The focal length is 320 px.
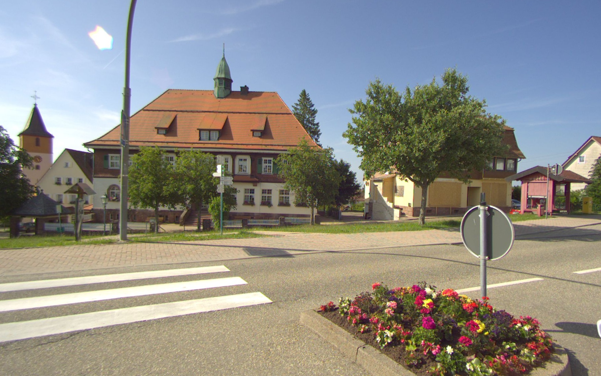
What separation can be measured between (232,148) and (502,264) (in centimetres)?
3392

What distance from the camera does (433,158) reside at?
13.7 metres

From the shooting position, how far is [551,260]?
7.87 m

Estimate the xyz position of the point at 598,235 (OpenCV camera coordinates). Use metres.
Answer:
(12.27, 1.87, 13.42)

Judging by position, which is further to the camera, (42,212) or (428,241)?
(42,212)

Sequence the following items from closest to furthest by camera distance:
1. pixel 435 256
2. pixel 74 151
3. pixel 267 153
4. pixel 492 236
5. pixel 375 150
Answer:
pixel 492 236
pixel 435 256
pixel 375 150
pixel 267 153
pixel 74 151

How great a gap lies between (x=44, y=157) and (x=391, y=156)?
83.7 metres

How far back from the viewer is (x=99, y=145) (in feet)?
126

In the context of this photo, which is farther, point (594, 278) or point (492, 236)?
point (594, 278)

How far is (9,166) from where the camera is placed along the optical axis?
31301 millimetres

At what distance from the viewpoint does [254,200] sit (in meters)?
38.9

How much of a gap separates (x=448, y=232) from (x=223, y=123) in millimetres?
34202

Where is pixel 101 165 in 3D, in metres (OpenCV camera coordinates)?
(-23.95, -2.66, 38.96)

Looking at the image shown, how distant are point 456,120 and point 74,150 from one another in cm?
6830

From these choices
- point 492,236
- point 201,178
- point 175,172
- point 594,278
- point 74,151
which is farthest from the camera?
point 74,151

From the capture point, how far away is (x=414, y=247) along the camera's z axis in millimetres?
9308

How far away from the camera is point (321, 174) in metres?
31.4

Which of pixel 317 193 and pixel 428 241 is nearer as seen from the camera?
pixel 428 241

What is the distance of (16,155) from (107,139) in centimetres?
853

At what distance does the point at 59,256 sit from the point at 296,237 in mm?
5897

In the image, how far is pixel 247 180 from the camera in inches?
1509

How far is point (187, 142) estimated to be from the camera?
38.8m

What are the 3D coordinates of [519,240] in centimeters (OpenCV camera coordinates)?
(755, 175, 1124)
